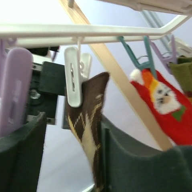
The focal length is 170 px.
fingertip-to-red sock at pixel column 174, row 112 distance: 0.136 meters.
